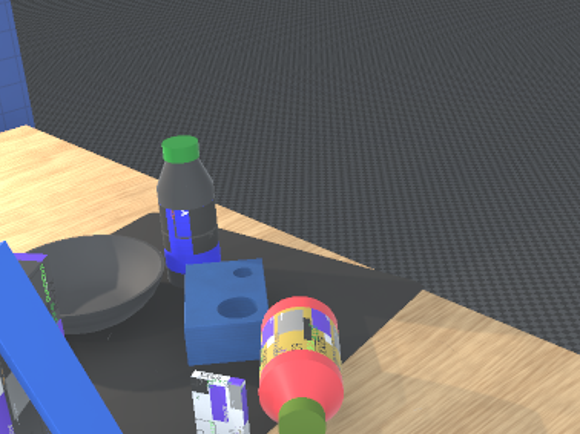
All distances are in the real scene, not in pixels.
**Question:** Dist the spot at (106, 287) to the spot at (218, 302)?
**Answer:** 0.141 m.

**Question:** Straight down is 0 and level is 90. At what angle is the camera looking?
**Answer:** 65°.

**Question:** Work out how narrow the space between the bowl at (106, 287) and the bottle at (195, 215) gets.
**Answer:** 0.010 m.

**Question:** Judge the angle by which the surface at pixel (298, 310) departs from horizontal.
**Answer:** 1°.

